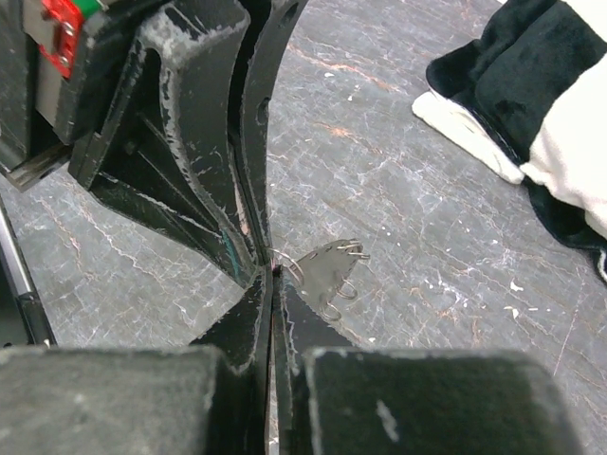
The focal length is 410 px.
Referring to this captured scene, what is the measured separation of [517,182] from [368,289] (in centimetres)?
20.0

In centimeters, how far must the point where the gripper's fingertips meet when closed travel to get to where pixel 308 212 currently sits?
24.8

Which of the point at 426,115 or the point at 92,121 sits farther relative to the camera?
the point at 426,115

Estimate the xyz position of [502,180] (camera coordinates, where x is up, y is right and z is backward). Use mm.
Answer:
(49, 204, -435)

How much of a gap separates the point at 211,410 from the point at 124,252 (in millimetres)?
356

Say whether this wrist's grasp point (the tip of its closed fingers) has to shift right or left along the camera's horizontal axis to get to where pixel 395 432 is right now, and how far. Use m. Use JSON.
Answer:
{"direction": "right", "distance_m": 0.018}

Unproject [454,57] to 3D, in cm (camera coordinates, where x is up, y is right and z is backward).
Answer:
(18.7, 16.5, -45.9)

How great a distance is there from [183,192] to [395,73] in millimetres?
441

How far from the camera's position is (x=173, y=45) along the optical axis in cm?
7.3

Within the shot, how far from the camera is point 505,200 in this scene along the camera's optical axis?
422mm

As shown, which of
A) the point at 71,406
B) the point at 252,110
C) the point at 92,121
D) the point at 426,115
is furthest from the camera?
the point at 426,115

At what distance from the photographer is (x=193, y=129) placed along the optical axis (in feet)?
0.314

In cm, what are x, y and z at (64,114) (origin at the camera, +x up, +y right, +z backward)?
(2.6, -5.5, -9.0)

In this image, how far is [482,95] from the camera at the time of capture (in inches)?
17.28

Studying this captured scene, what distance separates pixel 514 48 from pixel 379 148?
0.160 m

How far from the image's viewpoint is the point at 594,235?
0.381 m

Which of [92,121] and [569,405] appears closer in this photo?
[92,121]

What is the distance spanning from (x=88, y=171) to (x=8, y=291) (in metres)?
0.259

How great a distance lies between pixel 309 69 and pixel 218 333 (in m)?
0.473

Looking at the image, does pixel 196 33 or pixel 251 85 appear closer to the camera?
pixel 196 33

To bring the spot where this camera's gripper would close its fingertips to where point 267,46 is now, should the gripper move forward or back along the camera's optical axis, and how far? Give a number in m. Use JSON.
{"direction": "back", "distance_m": 0.044}

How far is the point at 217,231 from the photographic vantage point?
149 mm

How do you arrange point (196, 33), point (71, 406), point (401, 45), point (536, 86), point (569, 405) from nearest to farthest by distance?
1. point (71, 406)
2. point (196, 33)
3. point (569, 405)
4. point (536, 86)
5. point (401, 45)

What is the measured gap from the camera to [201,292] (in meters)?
0.342

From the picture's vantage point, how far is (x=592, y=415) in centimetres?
31.9

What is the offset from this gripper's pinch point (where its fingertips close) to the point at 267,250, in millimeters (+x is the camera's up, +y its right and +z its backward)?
(8, -3, -11)

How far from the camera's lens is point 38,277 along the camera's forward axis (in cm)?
33.6
